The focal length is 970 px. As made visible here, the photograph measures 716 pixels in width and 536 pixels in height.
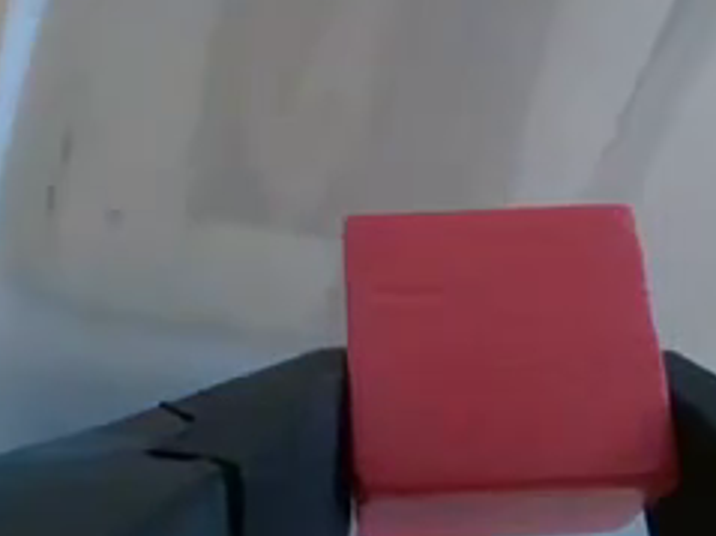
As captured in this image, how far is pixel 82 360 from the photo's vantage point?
6.24 inches

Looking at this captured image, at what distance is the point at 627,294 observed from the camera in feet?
0.313

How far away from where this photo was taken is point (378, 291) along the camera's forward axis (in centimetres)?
9.7

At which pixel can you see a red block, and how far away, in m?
[501, 357], 0.093 m

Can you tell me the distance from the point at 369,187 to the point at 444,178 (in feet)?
0.045

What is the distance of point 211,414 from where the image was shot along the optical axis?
3.24 inches

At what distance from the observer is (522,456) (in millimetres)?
89

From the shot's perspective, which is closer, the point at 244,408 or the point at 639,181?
the point at 244,408

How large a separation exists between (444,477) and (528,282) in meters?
0.021

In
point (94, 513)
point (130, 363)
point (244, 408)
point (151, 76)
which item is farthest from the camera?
point (130, 363)

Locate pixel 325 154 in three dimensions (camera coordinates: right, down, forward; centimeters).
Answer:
(-0.5, -1.8, 15.6)

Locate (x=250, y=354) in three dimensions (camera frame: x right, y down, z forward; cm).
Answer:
(-1.8, 1.5, 17.0)

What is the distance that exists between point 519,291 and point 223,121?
0.068 metres

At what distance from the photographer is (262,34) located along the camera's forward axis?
0.471ft

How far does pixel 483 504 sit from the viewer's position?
9.1cm

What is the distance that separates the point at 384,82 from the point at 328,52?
1.1 cm

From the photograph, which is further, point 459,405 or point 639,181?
point 639,181

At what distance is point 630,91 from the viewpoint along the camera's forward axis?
16.9 cm
